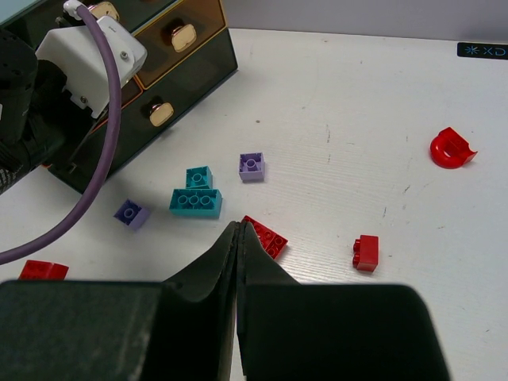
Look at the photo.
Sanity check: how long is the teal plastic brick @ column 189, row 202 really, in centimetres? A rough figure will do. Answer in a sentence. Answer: Tip to tip, the teal plastic brick @ column 189, row 202 measures about 7 cm.
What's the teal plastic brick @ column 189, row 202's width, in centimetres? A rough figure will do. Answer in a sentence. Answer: A grasp on the teal plastic brick @ column 189, row 202 requires a jaw opening of about 4 cm.
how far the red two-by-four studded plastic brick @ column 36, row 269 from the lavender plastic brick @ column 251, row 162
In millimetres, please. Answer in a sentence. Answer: The vector from the red two-by-four studded plastic brick @ column 36, row 269 to the lavender plastic brick @ column 251, row 162 has a length of 319 mm.
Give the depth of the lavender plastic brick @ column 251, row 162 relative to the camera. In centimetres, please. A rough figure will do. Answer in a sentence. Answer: From the viewpoint of this photo, the lavender plastic brick @ column 251, row 162 is 43 cm away.
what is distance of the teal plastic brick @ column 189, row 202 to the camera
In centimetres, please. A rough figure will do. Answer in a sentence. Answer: In this image, the depth of the teal plastic brick @ column 189, row 202 is roughly 42 cm.
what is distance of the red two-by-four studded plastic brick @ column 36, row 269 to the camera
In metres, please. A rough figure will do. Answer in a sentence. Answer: The red two-by-four studded plastic brick @ column 36, row 269 has a depth from the camera of 0.41 m.
